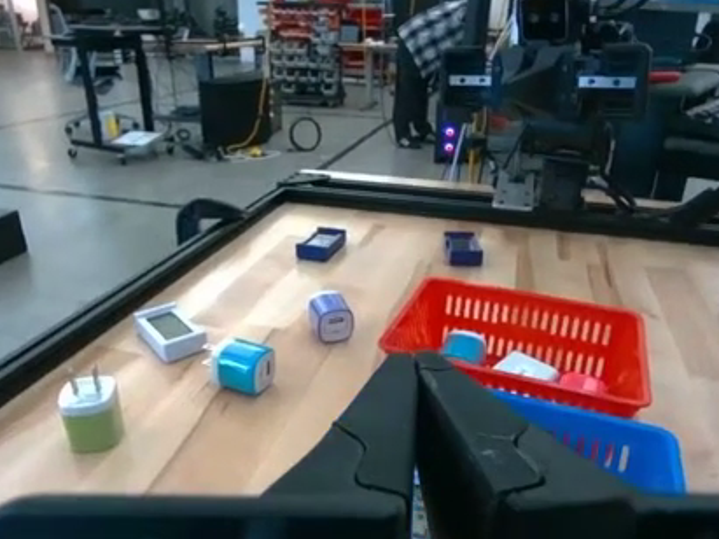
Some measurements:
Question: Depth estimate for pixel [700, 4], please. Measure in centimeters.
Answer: 120.2 cm

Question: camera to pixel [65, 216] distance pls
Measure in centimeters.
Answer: 312.0 cm

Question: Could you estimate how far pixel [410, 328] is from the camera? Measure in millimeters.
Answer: 382 mm

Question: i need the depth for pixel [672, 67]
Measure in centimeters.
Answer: 111.7 cm

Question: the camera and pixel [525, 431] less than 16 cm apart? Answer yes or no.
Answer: yes

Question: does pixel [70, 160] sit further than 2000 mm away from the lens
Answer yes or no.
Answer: yes

